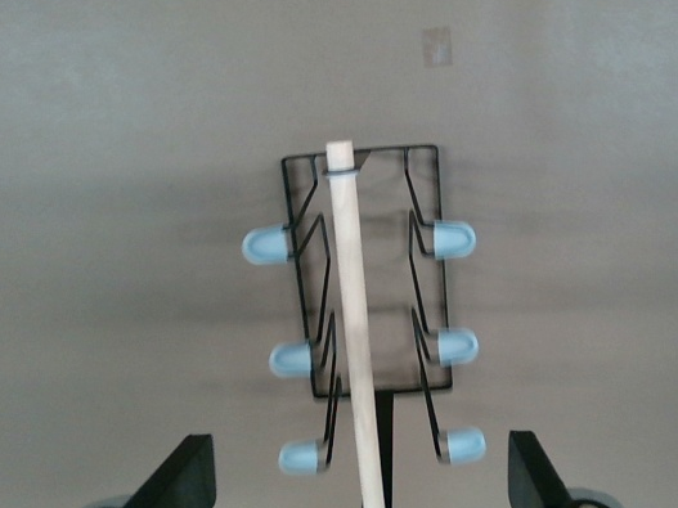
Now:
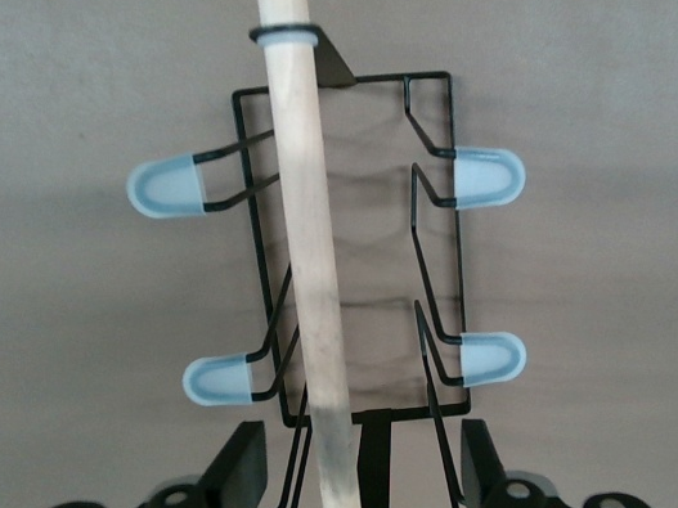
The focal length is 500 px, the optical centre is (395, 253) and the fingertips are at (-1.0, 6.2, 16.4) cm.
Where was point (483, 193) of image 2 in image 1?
[451, 249]
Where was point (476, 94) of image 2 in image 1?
[456, 159]
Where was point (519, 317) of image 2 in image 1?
[486, 317]
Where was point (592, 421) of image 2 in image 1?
[538, 393]
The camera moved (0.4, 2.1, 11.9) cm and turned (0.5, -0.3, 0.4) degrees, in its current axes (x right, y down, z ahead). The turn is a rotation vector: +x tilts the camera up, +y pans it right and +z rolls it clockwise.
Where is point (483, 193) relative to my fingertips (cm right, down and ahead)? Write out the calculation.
Same point in image 1: (451, 249)
Lens distortion: small
With the camera's turn undone = (451, 249) rotated by (-0.5, 0.3, -0.4) degrees = (454, 253)
Disparity in y = 253 − 193 = 60 px
Pixels from centre = 253 − 253 = 0 px
Depth = (focal length × move down − pixels from centre × move ahead) / disparity = (500 × 2.1 − 0 × 11.9) / 60 = (1050 − 0) / 60 = 1050 / 60 = 17.5 cm
Right of the camera = (x − centre x) × depth / focal length = (483 − 395) × 17.5 / 500 = 3.1 cm
Down from the camera = (y − centre y) × depth / focal length = (193 − 253) × 17.5 / 500 = -2.1 cm
From the fingertips = (right, down, depth) − fingertips = (3.1, -2.1, 17.5) − (-1.0, 6.2, 16.4) = (4.1, -8.3, 1.1) cm
Between the fingers? no
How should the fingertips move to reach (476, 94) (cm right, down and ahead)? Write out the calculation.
Same point in image 1: (456, 159)
Lens distortion: small
With the camera's turn undone = (456, 159) rotated by (-0.5, 0.3, -0.4) degrees = (458, 163)
Disparity in y = 163 − 94 = 69 px
Pixels from centre = 163 − 253 = -90 px
Depth = (focal length × move down − pixels from centre × move ahead) / disparity = (500 × 2.1 − (-90) × 11.9) / 69 = (1050 − (-1071)) / 69 = 2121 / 69 = 30.7 cm
Right of the camera = (x − centre x) × depth / focal length = (476 − 395) × 30.7 / 500 = 5.0 cm
Down from the camera = (y − centre y) × depth / focal length = (94 − 253) × 30.7 / 500 = -9.8 cm
From the fingertips = (right, down, depth) − fingertips = (5.0, -9.8, 30.7) − (-1.0, 6.2, 16.4) = (6.0, -16.0, 14.3) cm
Between the fingers? no
